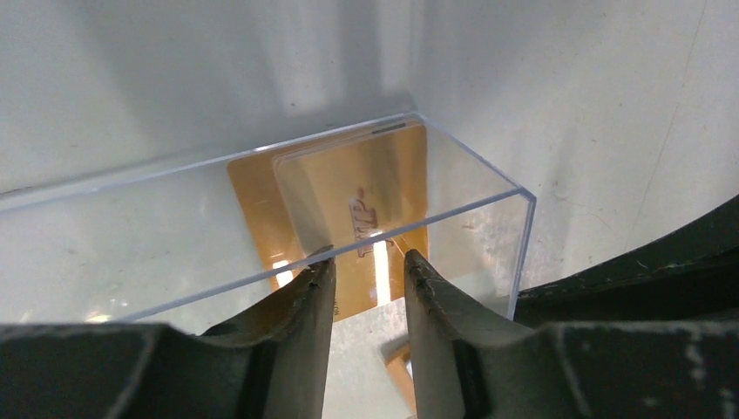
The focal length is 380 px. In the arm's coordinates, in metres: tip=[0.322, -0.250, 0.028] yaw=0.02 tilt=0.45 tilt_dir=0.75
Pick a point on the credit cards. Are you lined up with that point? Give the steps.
Credit cards: pixel (349, 188)
Going straight down, the gripper lands at: (364, 251)
Gap right in the image ≈ -0.003 m
Gap up in the image ≈ 0.027 m
Image right, in the arm's axes = (cos(yaw), sin(yaw)) = (cos(0.02), sin(0.02)) = (1.000, 0.020)
Image up, in the arm's axes = (-sin(yaw), cos(yaw)) = (-0.020, 1.000)
Move = gap right × image right + gap up × image up = -0.003 × (1.000, 0.020) + 0.027 × (-0.020, 1.000) = (-0.004, 0.027) m
Goal = tip + move = (0.322, -0.250) + (-0.004, 0.027) = (0.318, -0.223) m
Length of the move = √((-0.004)² + 0.027²) = 0.027 m
Lined up (within 0.02 m)? 0.027 ≥ 0.02, so no
